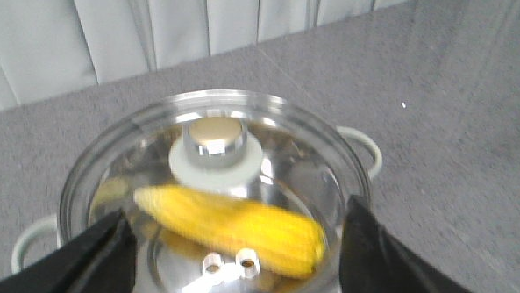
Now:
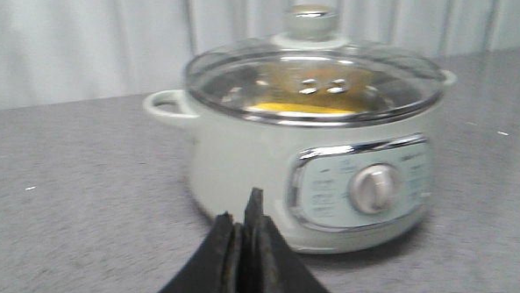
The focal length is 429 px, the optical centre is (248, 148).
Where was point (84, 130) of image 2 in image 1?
out of view
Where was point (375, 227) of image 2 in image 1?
out of view
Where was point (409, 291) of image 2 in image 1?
out of view
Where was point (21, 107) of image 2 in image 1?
out of view
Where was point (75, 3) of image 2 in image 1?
out of view
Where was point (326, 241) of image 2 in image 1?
out of view
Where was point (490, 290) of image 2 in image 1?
out of view
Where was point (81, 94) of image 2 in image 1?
out of view
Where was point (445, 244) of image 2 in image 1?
out of view
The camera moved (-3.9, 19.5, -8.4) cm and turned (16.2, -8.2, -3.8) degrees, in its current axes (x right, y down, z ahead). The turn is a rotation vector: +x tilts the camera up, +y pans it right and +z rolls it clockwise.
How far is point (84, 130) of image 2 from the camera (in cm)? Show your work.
In image 1: out of view, so can't triangulate
Depth ≈ 63.1 cm
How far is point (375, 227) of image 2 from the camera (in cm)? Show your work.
In image 1: out of view, so can't triangulate
Depth ≈ 33.8 cm
